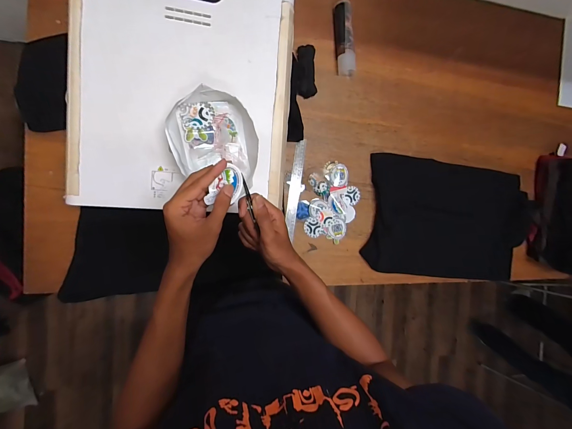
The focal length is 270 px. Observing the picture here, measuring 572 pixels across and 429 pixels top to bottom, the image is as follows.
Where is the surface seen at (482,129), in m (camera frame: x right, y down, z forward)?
(0.630, -0.273, 0.866)

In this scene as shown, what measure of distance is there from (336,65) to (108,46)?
21.15 inches

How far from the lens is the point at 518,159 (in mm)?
910

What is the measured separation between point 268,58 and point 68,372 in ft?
5.571

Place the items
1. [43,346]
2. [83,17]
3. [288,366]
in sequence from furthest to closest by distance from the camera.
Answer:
[43,346], [83,17], [288,366]

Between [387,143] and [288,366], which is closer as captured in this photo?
[288,366]

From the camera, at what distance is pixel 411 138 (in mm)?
809

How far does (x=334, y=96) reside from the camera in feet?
2.475

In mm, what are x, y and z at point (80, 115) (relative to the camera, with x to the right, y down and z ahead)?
(-369, -177, 484)

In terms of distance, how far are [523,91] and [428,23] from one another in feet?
1.305

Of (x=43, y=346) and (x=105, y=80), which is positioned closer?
(x=105, y=80)

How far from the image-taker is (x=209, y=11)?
51.7cm

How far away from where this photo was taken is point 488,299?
1910 millimetres

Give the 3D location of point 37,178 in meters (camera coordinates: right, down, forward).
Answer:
(-0.562, -0.081, 0.608)

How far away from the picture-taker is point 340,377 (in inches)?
13.36

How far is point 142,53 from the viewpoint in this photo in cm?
49.6

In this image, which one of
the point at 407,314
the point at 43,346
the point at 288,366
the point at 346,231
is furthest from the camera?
the point at 407,314

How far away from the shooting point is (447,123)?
838 millimetres

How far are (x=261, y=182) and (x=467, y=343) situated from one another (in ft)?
7.167

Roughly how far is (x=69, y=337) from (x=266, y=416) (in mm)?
1524

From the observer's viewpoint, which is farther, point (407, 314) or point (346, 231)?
point (407, 314)

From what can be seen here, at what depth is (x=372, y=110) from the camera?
30.80 inches

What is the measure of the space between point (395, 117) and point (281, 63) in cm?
41.2
